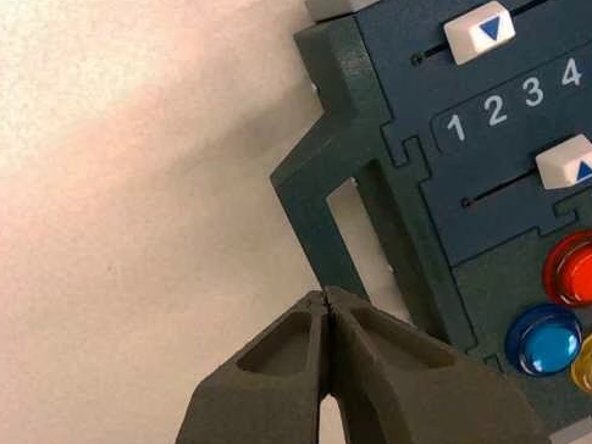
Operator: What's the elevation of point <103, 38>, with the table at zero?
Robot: Its height is 0.0 cm.
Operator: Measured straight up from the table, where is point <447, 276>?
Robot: It's 8.7 cm up.
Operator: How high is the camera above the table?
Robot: The camera is at 26.1 cm.
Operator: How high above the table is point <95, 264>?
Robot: It's 0.0 cm up.
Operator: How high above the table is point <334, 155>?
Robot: Its height is 8.7 cm.
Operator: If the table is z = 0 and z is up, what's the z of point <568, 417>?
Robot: Its height is 8.7 cm.
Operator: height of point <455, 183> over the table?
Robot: It's 8.7 cm up.
